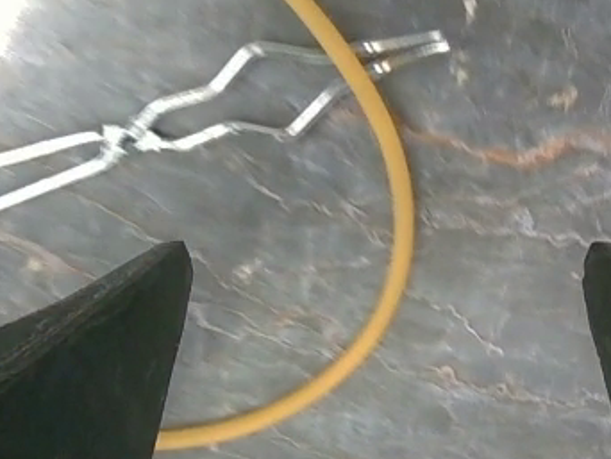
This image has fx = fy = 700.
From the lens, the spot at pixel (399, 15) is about 234 millimeters away.
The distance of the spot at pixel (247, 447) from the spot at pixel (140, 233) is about 100 millimeters.
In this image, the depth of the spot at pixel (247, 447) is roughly 300 millimeters.
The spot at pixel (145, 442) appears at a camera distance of 131 millimeters.
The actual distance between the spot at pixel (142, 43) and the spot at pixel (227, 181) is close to 57 millimeters.
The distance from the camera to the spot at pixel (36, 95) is 255 millimeters.
